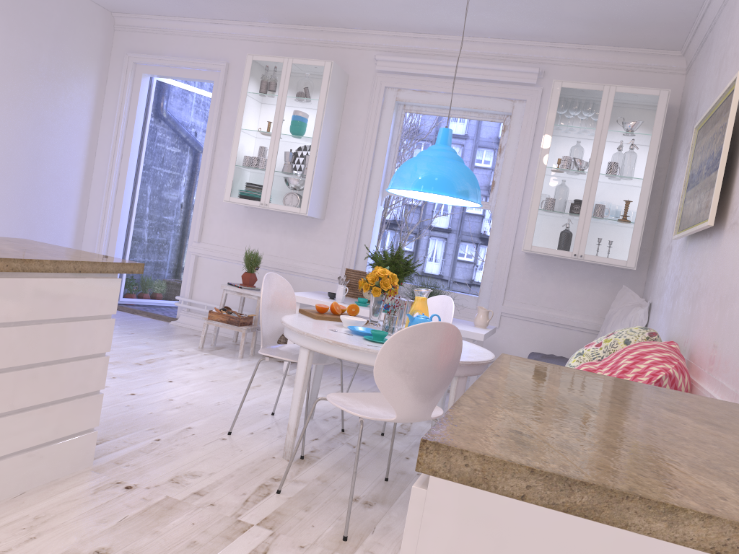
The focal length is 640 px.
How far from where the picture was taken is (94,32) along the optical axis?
6.24m

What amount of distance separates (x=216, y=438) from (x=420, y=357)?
1.34 m

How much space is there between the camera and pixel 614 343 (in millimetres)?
3160

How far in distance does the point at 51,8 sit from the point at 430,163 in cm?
427

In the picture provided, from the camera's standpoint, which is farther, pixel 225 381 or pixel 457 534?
pixel 225 381

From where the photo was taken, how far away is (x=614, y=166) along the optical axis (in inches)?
184

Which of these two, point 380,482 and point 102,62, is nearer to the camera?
point 380,482

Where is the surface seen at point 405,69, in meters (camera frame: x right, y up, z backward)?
(0.31, 1.77, -5.47)

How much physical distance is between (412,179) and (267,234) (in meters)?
2.74

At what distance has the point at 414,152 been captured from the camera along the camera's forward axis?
5.69 m

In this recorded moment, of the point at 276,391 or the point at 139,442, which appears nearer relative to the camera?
the point at 139,442

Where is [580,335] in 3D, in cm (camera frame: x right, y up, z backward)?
(169, -46, -512)

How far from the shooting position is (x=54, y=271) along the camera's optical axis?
2.24 metres

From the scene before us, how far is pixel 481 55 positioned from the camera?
536 centimetres

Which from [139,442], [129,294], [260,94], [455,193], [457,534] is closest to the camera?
[457,534]

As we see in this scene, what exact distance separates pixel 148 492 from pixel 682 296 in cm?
268

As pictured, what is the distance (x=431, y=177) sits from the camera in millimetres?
3455

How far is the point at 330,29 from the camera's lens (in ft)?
18.7

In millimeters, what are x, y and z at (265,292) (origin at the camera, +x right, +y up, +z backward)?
(-557, -83, -3419)

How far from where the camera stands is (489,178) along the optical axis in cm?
549

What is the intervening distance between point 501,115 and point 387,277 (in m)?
2.51

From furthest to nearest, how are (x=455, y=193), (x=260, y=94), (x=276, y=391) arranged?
(x=260, y=94) > (x=276, y=391) > (x=455, y=193)

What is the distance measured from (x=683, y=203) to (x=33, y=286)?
3071 mm
